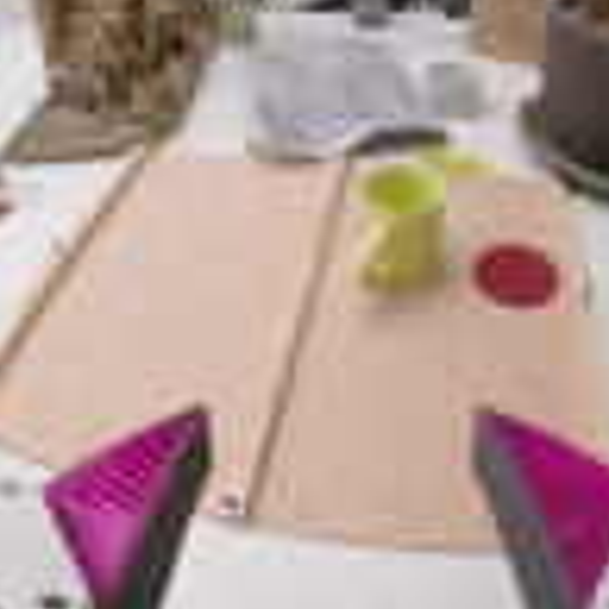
camera to the surface at (x=178, y=147) distance pls
Roughly is fine. Say it as you would aloud.
Answer:
Seventy-three centimetres.
Of the surface at (x=486, y=185) and the white table seen at (x=335, y=593), which one is farther from the camera?
Answer:
The surface at (x=486, y=185).
The yellow-green cup seen at (x=398, y=222) — depth? Roughly is fine. Say it as you would aloud.
Answer:
Forty-six centimetres.
Estimate the camera's range to the surface at (x=361, y=354). Roughly is fine. Say it as you would aloud.
Answer:
Forty-eight centimetres.
Estimate depth: the light wooden board seen at (x=241, y=329). Roughly is fine. Say it as you would aloud.
Answer:
Fifty-one centimetres.
